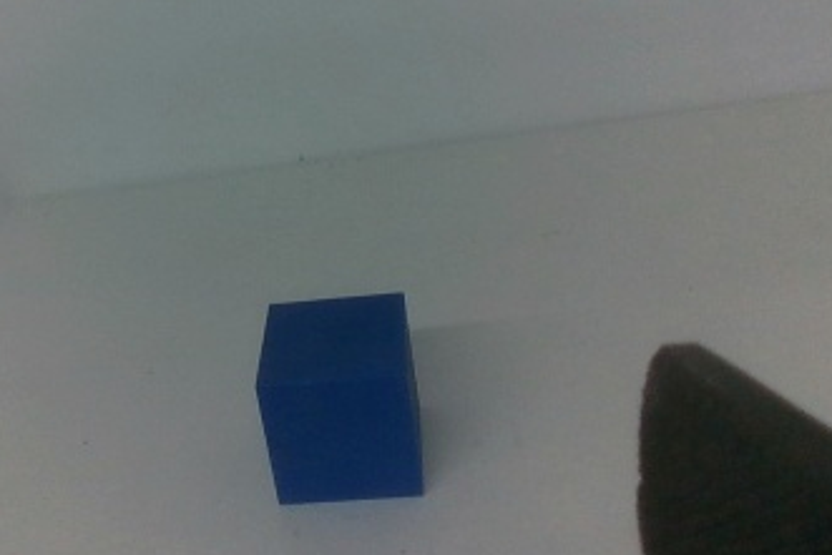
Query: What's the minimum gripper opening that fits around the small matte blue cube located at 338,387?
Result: 5 cm
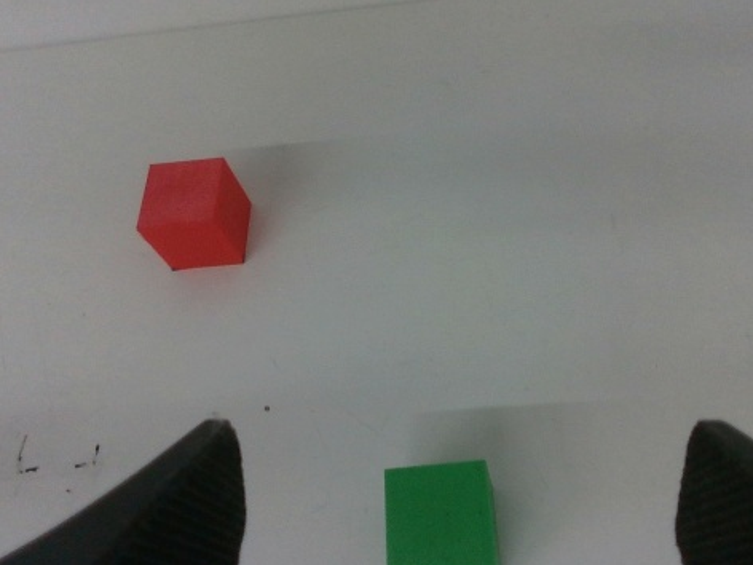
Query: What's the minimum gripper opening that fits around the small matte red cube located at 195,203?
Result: 7 cm
